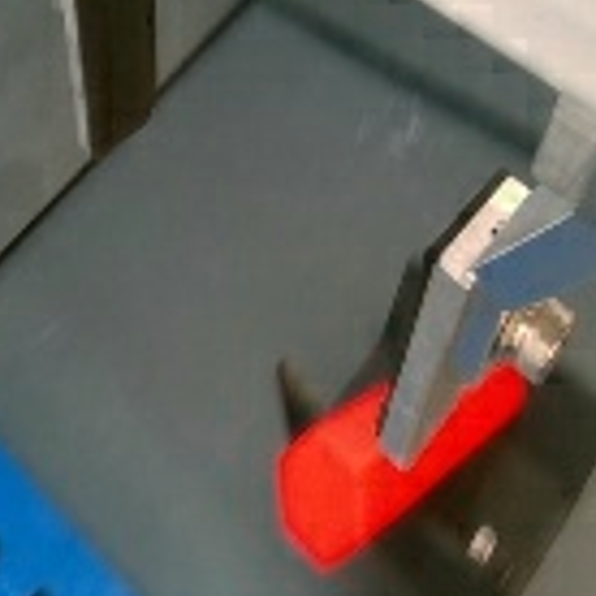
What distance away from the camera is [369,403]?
26.6 cm

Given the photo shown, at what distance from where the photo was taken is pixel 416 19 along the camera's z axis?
50.1 cm

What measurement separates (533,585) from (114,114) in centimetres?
27.9

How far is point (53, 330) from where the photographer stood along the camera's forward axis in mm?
443

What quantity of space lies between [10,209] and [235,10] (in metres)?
0.22

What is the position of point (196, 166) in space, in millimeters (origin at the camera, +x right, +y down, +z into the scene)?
(-75, -72, 501)

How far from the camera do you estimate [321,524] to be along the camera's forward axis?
9.78 inches

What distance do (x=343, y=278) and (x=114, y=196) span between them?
0.18m

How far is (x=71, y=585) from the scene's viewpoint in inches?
11.92

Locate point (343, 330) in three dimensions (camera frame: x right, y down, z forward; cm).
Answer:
(2.6, 1.5, 41.7)

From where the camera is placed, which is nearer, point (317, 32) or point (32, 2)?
point (32, 2)

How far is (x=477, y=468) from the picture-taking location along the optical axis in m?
0.36

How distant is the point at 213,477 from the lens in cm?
37.9

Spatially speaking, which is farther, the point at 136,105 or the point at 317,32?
the point at 317,32

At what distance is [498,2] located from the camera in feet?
0.25

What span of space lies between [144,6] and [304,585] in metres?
0.26
